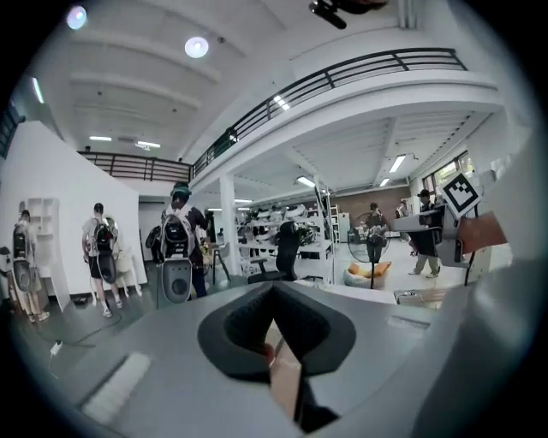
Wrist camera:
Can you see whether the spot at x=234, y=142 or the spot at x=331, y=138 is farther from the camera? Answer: spot at x=234, y=142
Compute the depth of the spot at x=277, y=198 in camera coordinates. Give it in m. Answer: 2.11
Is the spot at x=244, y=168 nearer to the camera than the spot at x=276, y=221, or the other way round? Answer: spot at x=276, y=221
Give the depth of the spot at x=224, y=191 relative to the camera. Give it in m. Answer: 2.78
